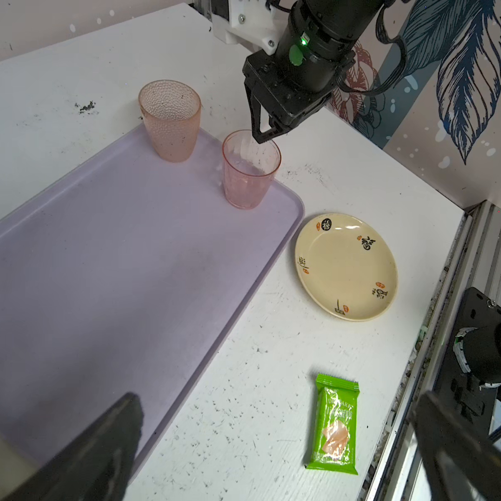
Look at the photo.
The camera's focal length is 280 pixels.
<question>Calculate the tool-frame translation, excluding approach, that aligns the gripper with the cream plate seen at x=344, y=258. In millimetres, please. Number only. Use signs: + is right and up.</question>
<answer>(100, -112)</answer>
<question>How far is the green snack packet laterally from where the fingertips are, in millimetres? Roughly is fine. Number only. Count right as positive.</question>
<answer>63</answer>
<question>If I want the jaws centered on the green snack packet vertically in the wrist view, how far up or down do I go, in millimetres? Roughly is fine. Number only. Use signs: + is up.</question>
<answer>-200</answer>
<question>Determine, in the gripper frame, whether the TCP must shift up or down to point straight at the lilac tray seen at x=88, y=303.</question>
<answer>down</answer>
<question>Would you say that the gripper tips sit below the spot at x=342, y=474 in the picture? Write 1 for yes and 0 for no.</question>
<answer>0</answer>
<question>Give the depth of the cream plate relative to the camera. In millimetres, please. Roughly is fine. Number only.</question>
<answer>406</answer>
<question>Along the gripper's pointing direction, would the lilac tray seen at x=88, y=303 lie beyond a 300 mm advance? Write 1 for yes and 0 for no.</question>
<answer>0</answer>
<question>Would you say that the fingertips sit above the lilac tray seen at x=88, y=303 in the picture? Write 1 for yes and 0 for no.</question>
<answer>0</answer>
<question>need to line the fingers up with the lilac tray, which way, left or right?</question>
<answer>left</answer>
